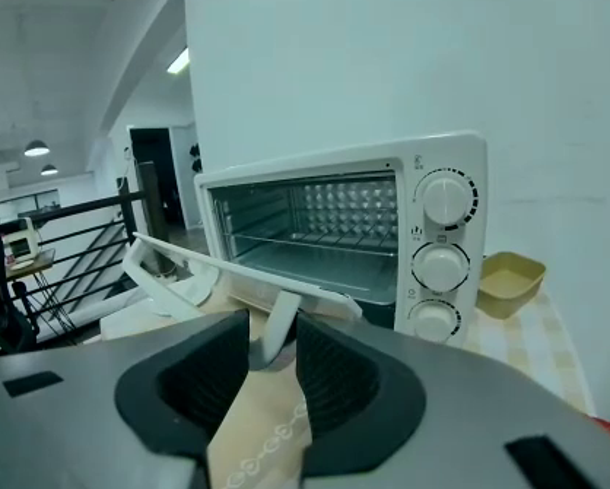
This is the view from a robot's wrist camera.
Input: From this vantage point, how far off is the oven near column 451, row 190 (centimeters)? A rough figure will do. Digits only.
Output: 16
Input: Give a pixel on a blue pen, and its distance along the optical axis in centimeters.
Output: Blue pen not found
